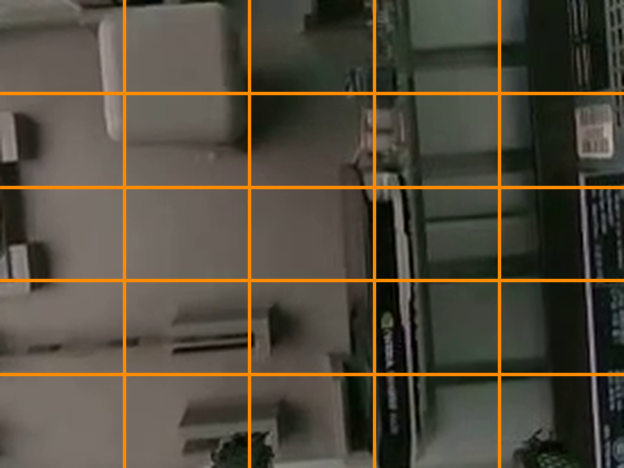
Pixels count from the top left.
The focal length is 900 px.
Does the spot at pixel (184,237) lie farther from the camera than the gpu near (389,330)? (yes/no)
Yes.
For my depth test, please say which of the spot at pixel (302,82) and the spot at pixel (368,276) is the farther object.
spot at pixel (302,82)
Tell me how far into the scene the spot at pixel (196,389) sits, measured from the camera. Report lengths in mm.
337
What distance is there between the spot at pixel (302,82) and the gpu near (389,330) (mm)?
112
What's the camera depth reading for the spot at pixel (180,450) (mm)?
339
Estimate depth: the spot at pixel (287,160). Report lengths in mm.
332
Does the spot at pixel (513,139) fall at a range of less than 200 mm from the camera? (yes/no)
No.
